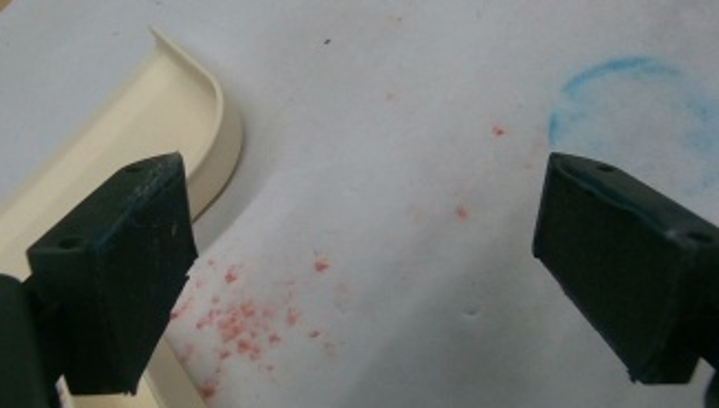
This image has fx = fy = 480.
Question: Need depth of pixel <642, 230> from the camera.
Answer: roughly 7.5 cm

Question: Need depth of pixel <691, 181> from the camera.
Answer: roughly 12.5 cm

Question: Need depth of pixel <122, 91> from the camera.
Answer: roughly 22.3 cm

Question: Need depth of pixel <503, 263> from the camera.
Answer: roughly 13.1 cm

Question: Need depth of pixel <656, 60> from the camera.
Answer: roughly 14.4 cm

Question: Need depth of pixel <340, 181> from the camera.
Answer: roughly 16.2 cm

